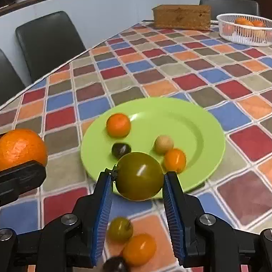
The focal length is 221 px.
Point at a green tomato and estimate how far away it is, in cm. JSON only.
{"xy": [139, 176], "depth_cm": 10.8}
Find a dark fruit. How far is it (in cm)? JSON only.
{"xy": [115, 267], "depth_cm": 18.0}
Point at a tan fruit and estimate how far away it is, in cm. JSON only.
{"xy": [163, 143], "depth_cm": 30.9}
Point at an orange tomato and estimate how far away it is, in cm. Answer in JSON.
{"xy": [139, 248], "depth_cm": 18.9}
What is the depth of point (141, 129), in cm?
37.4
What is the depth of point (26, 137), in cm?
13.2
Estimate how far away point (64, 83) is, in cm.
58.1
